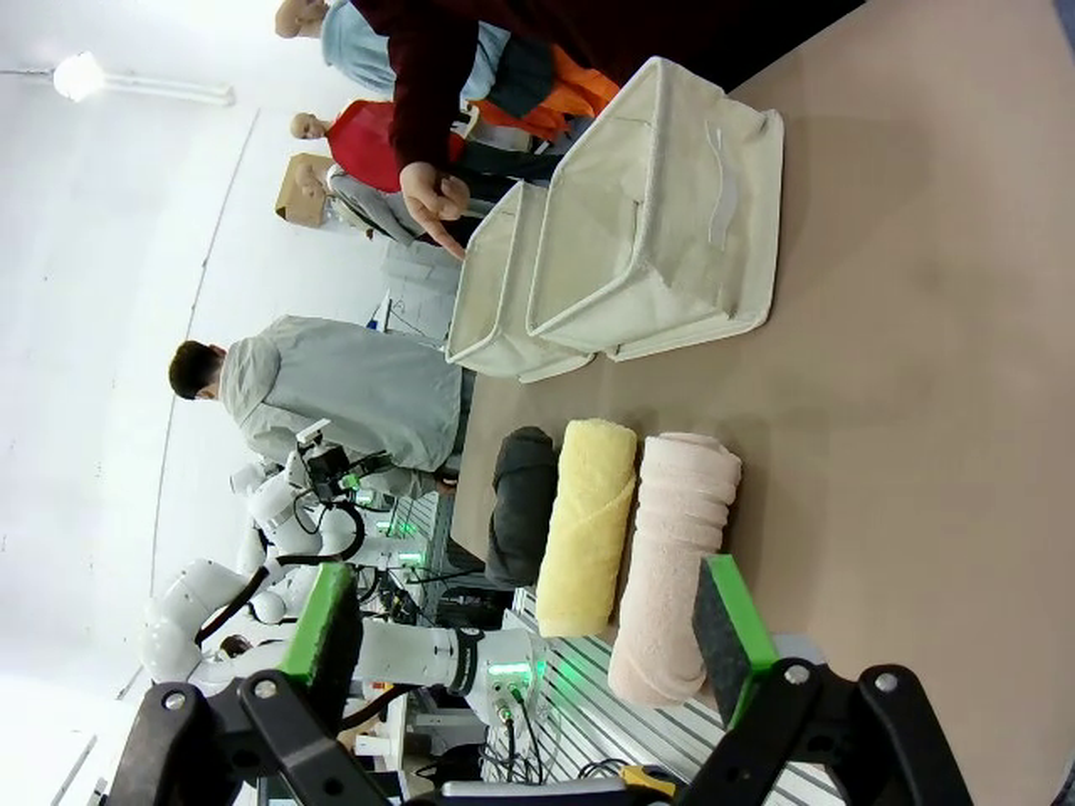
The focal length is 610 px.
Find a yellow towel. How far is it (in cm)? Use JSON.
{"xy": [588, 529], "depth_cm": 58.7}
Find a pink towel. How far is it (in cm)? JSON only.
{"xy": [689, 474], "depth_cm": 44.8}
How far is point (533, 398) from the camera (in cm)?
96.3
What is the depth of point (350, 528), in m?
1.19
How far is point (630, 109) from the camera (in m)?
0.55
